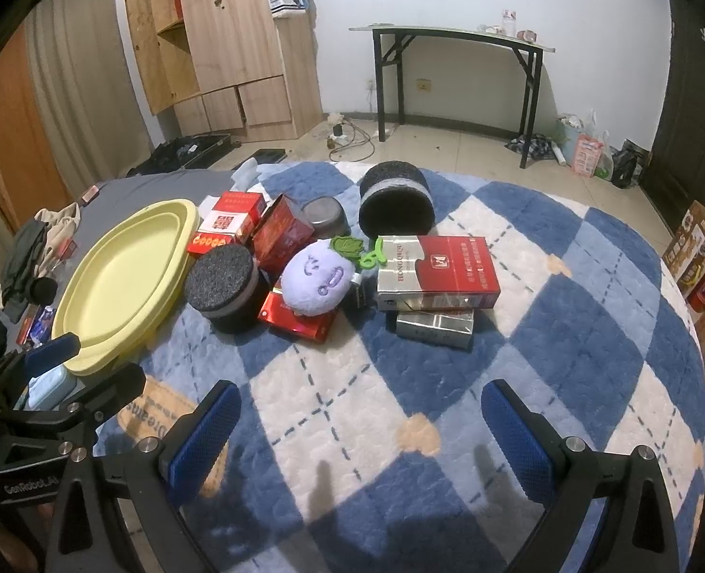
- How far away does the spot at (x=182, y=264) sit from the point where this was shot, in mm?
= 337
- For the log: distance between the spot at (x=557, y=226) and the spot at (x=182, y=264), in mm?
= 473
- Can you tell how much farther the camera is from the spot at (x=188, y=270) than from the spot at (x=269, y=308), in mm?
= 83
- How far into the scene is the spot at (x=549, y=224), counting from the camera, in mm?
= 310
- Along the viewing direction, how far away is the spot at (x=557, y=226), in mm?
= 306
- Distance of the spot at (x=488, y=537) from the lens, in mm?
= 139
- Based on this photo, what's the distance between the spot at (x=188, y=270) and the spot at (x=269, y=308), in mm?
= 168
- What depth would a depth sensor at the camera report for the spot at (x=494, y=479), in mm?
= 168
